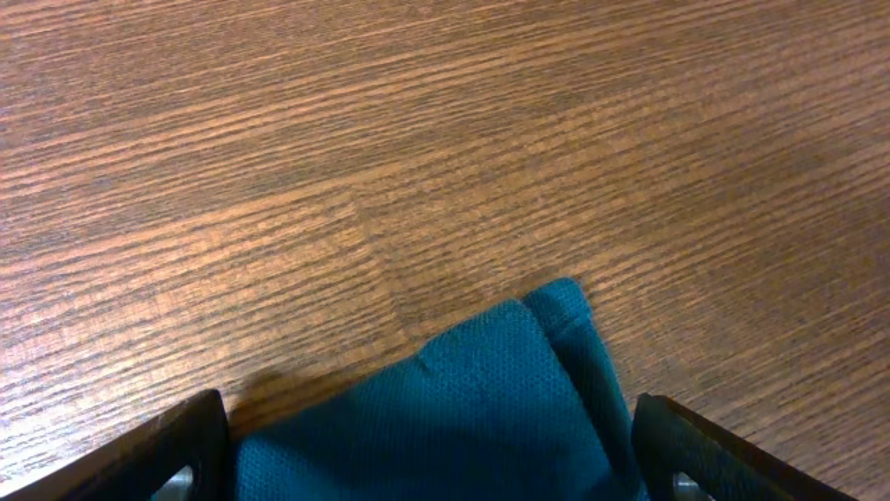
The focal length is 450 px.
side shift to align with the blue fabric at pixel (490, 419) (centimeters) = right by 1
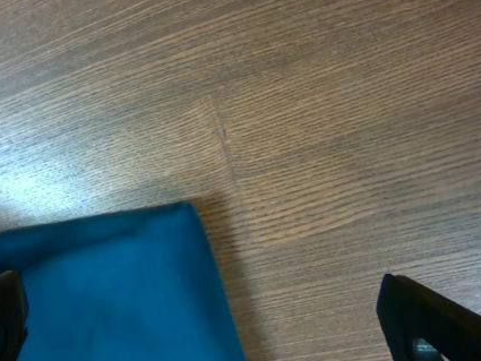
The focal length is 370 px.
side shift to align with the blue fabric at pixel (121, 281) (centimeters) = left by 6
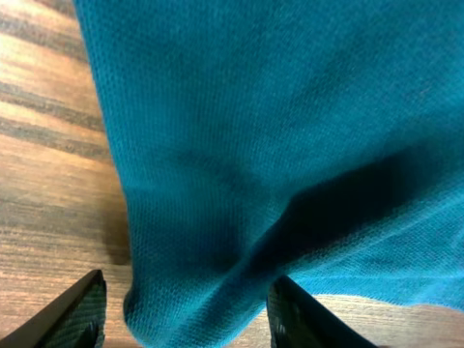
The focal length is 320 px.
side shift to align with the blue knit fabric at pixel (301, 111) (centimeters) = right by 3
